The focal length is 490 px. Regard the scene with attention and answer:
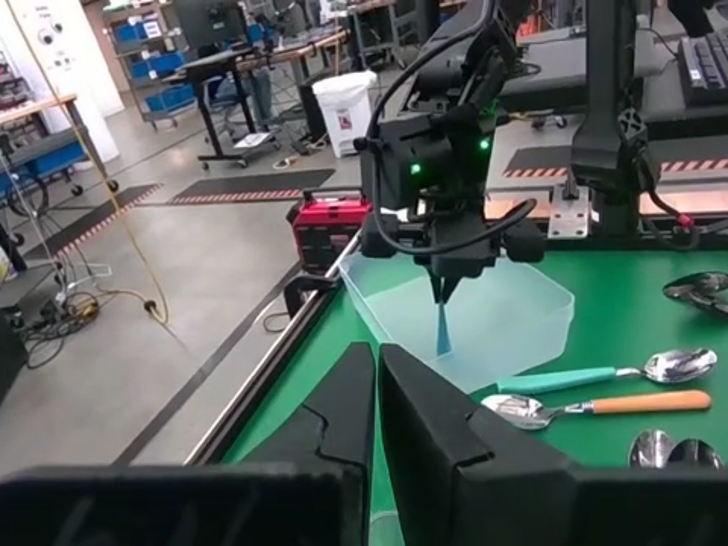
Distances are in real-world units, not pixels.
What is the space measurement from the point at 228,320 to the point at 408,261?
6.172 ft

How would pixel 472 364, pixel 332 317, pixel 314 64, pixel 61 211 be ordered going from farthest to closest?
pixel 314 64, pixel 61 211, pixel 332 317, pixel 472 364

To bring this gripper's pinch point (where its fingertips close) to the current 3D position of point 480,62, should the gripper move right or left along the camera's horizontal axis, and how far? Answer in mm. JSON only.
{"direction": "right", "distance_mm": 95}

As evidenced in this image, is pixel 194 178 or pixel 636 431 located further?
pixel 194 178

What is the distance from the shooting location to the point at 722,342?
50.3 cm

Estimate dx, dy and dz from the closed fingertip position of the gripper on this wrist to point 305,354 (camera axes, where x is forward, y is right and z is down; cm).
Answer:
(50.9, -7.7, 8.3)

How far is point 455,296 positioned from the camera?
2.144 feet

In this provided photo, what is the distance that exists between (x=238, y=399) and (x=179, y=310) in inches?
88.28

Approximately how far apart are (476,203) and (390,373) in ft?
1.36

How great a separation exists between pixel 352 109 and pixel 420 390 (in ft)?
13.16

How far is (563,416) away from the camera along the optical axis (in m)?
0.46

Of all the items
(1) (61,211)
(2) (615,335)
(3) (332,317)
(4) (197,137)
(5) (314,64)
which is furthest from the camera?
(4) (197,137)

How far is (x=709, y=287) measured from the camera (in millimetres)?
562

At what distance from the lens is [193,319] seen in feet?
8.22

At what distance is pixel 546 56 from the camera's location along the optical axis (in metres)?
1.13

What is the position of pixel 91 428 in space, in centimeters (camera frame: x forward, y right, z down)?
(191.7, -111.4, 63.5)

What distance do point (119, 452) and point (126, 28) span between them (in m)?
5.71

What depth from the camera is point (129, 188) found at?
489.6 cm

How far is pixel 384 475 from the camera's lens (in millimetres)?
445

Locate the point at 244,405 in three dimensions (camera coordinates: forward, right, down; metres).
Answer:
(0.537, -0.133, 0.148)

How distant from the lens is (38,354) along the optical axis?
2512 millimetres

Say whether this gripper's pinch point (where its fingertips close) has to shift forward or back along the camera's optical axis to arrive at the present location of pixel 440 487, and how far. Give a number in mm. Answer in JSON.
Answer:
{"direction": "back", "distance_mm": 45}

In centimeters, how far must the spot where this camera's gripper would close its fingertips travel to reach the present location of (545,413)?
39.7

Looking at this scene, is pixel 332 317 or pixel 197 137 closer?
pixel 332 317

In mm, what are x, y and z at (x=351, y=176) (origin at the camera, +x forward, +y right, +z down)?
(3882, -110, -758)

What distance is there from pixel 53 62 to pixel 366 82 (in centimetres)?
363.5

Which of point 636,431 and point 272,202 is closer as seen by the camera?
point 636,431
